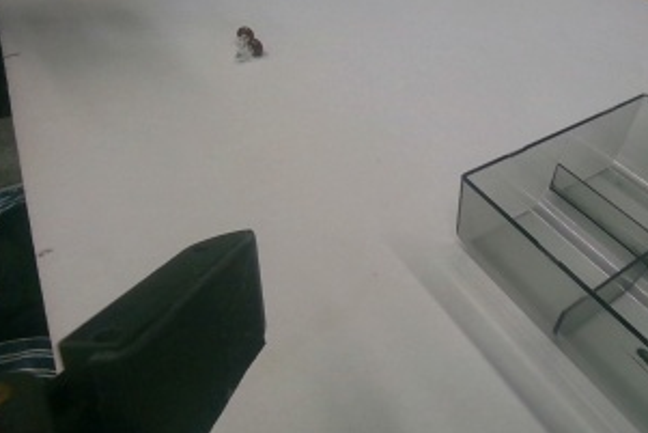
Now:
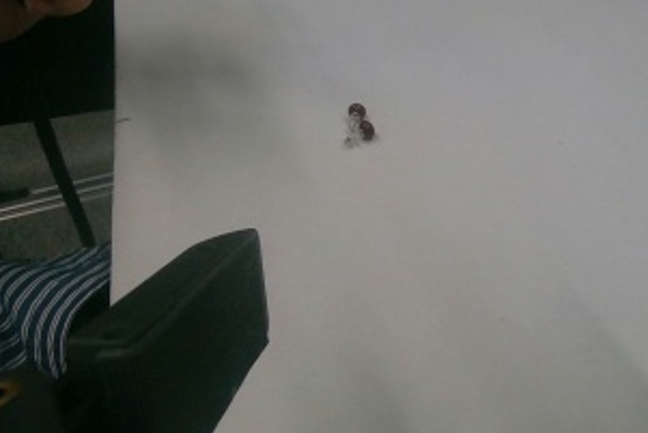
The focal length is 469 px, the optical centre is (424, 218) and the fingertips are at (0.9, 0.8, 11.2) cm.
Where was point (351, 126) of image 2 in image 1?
[240, 45]
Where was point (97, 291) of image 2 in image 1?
[1, 214]
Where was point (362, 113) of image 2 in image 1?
[251, 34]
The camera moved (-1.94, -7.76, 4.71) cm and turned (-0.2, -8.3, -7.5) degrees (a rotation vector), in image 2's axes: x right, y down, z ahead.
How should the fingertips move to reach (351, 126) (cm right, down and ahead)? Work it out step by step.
In image 1: (240, 45)
Lens distortion: small
Without the rotation = (240, 45) rotated by (0.2, 8.3, 7.5) degrees = (337, 33)
Disparity in y = 33 - 126 = -93 px
Pixels from centre = 33 - 218 = -185 px
Depth = (focal length · move down - pixels from centre · move ahead) / disparity = (469 · (-7.76) - (-185) · 4.71) / (-93) = (-3639.44 - (-871.35)) / (-93) = -2768.09 / (-93) = 29.8 cm
Right of the camera = (x - centre x) · depth / focal length = (351 - 424) · 29.8 / 469 = -4.6 cm
Down from the camera = (y - centre y) · depth / focal length = (126 - 218) · 29.8 / 469 = -5.8 cm
From the fingertips = (right, down, depth) - fingertips = (-4.6, -5.8, 29.8) - (0.9, 0.8, 11.2) = (-5.5, -6.6, 18.6) cm
Would closing now pinch that exact spot? no
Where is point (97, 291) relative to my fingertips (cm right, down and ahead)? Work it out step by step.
In image 1: (1, 214)
Lens distortion: small
Without the rotation = (1, 214) rotated by (0.2, 8.3, 7.5) degrees = (114, 168)
Disparity in y = 168 - 291 = -123 px
Pixels from centre = 168 - 218 = -50 px
Depth = (focal length · move down - pixels from centre · move ahead) / disparity = (469 · (-7.76) - (-50) · 4.71) / (-123) = (-3639.44 - (-235.5)) / (-123) = -3403.94 / (-123) = 27.7 cm
Right of the camera ≈ -19.5 cm
Down from the camera ≈ 4.3 cm
From the fingertips = (right, down, depth) - fingertips = (-19.5, 4.3, 27.7) - (0.9, 0.8, 11.2) = (-20.4, 3.5, 16.5) cm
Would closing now pinch that exact spot? no
